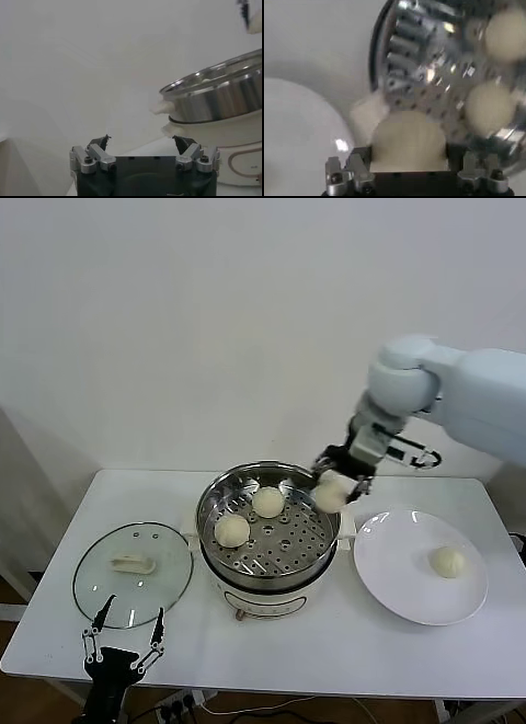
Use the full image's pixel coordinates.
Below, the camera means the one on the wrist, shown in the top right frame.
I'd like the distance from the camera to the surface at (470, 71). Give it in inches.
Answer:
14.6
what's the real distance the surface at (439, 89) to the bun at (408, 141)
Give it in inches.
Answer:
6.0
Where along the depth axis is the surface at (497, 65), counting from the camera? Give it in inches.
Answer:
14.9
Say the depth of the bun at (408, 141). Give it in inches.
Answer:
9.2
Let me know the depth of the surface at (488, 27). Give it in inches.
Answer:
14.2
